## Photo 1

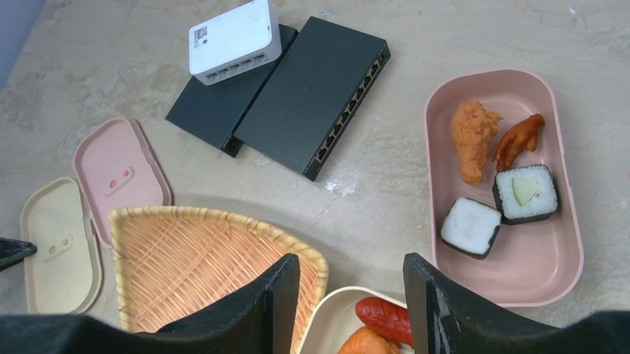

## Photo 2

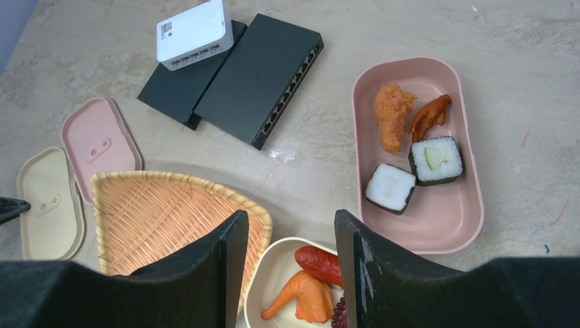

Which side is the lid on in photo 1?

left

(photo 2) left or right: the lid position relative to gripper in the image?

left

